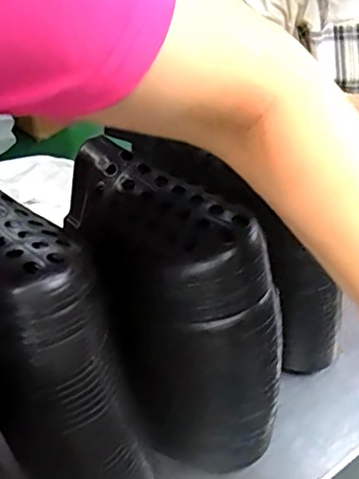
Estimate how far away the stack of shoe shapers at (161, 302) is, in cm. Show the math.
Edges: (106, 137), (239, 470)
True size ≈ 27.7 cm
Size in the image = √((239 - 106)² + (470 - 137)²) = 359 px
Focal length ≈ 530 px
Depth = focal length × true size / size in the image = 530 × 27.7 / 359 = 40.9 cm
